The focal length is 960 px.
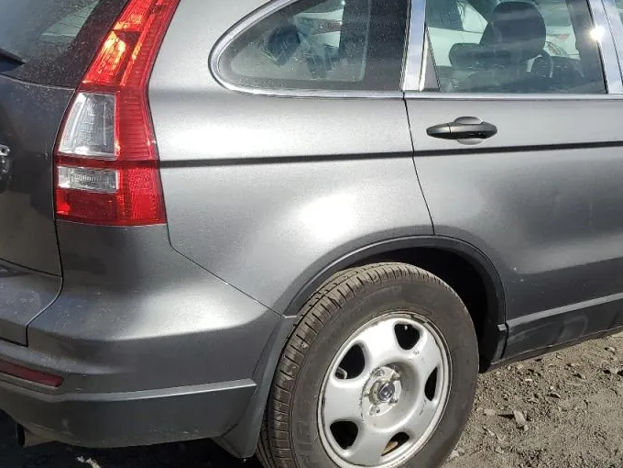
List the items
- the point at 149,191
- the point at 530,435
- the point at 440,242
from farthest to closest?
the point at 530,435 > the point at 440,242 > the point at 149,191

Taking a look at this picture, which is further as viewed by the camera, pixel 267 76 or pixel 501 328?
pixel 501 328

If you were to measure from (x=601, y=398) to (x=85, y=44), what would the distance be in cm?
251

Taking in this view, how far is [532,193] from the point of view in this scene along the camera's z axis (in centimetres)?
317

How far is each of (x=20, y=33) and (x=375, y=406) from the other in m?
1.56

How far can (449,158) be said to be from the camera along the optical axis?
2.97m

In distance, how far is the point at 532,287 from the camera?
3.26m

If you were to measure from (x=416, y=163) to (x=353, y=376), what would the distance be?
686 mm

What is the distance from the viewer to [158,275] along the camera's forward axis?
2534 millimetres

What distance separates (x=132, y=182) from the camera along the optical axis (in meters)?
2.49

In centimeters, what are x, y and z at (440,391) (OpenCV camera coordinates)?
(42, 52, 314)

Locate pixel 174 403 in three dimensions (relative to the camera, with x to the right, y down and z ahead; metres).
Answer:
(-0.36, 0.45, 2.63)

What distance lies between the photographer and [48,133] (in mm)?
2559

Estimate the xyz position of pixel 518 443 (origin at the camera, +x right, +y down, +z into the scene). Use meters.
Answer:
(0.77, 0.78, 3.54)

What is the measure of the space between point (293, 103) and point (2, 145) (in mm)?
793

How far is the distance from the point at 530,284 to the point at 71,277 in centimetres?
152

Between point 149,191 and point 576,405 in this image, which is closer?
point 149,191

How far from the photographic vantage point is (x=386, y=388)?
9.95 ft

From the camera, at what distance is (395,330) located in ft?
9.84

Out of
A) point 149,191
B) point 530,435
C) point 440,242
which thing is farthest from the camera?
point 530,435

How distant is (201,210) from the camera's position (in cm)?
256

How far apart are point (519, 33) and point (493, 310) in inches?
39.1
